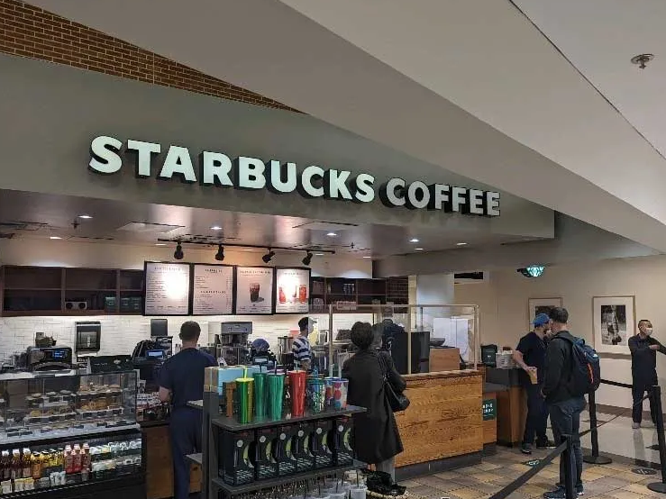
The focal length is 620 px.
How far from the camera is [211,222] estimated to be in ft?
20.9

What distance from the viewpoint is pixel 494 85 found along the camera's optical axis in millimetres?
2236

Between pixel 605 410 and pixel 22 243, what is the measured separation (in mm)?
9869

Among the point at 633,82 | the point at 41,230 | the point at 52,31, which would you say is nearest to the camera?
the point at 633,82

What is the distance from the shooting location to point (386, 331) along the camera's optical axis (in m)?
6.99

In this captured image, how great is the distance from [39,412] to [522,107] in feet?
13.5

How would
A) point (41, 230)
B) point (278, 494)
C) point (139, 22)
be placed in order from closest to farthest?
point (139, 22)
point (278, 494)
point (41, 230)

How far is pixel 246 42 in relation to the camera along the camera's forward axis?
5.38 ft

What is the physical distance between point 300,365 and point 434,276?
458 cm

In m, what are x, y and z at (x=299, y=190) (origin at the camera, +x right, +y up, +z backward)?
(-0.32, 0.56, -5.98)

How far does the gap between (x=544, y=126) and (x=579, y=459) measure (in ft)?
14.9

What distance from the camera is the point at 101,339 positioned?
30.3ft

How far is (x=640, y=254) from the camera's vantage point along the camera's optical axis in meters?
7.80

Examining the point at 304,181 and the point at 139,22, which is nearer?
the point at 139,22

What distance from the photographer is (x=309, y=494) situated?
387cm

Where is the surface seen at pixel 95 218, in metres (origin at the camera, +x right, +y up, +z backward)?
(-2.33, 0.31, -6.20)

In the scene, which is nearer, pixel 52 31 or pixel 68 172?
pixel 68 172

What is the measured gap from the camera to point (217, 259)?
9.59m

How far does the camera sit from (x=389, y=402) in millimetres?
5328

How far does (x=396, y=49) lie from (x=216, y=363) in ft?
15.3

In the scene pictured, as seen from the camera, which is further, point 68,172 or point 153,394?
point 153,394

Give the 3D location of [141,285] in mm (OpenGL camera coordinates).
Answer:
(-2930, -559, -9684)

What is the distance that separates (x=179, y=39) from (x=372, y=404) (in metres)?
4.02
